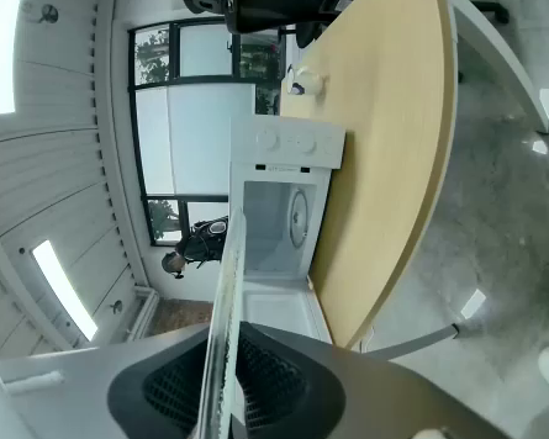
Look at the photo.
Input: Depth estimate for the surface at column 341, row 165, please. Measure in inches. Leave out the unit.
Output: 16.4
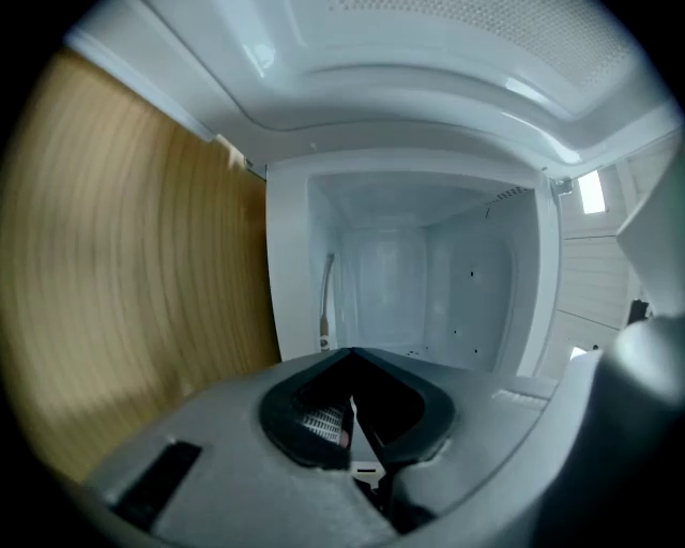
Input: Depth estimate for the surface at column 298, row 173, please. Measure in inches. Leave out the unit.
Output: 3.0
